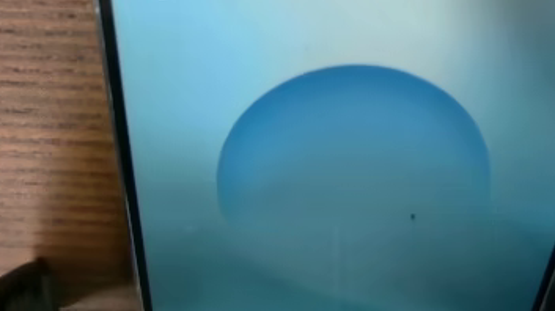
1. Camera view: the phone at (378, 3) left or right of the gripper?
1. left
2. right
2
